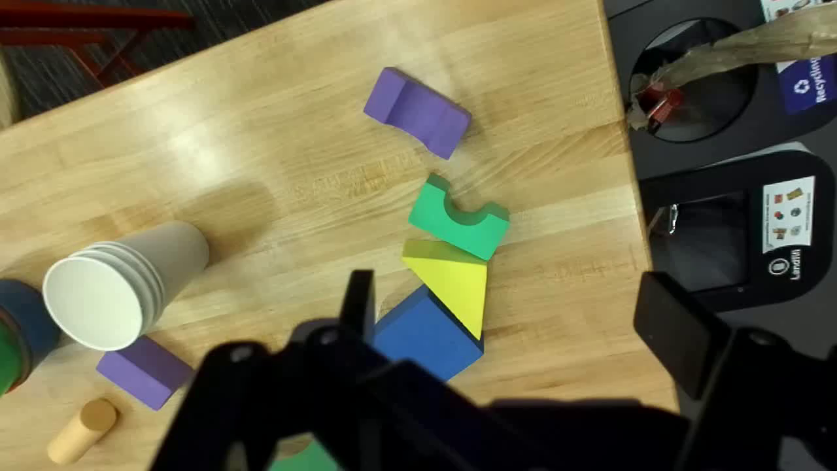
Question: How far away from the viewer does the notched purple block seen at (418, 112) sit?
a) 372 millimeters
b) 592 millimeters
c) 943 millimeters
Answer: a) 372 millimeters

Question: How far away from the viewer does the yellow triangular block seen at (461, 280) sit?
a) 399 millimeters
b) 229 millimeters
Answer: a) 399 millimeters

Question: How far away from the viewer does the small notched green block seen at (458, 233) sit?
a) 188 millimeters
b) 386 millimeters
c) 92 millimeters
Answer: b) 386 millimeters

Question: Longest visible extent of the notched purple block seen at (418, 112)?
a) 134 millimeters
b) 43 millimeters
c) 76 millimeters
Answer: c) 76 millimeters

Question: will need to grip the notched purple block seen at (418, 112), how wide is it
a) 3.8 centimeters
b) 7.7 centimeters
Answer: a) 3.8 centimeters

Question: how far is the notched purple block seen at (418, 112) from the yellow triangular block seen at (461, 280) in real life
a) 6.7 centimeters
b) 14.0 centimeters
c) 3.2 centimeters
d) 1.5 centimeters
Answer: b) 14.0 centimeters

